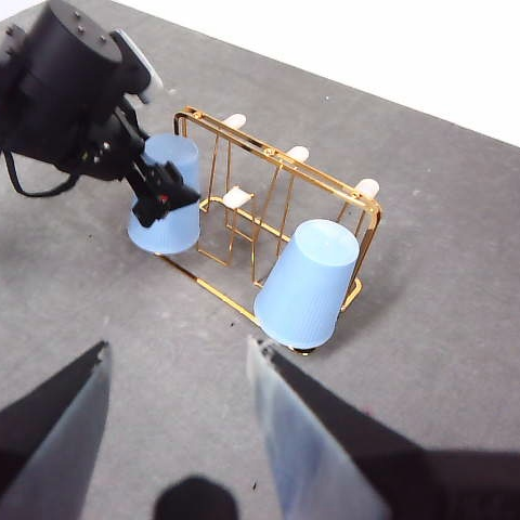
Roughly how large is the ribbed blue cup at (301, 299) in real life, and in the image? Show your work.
Real span ≈ 12.7 cm
Edges: (280, 342), (339, 224)
Span in the image = √((339 - 280)² + (342 - 224)²) = 132 px
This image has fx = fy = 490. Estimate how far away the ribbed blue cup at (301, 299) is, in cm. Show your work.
Depth = focal length × real span / span in the image = 490 × 12.7 / 132 = 47.1 cm
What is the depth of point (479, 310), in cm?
54.8
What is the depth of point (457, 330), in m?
0.531
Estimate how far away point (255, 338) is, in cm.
50.9
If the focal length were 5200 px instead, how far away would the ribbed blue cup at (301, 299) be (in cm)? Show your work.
Depth = focal length × real span / span in the image = 5200 × 12.7 / 132 = 500.3 cm
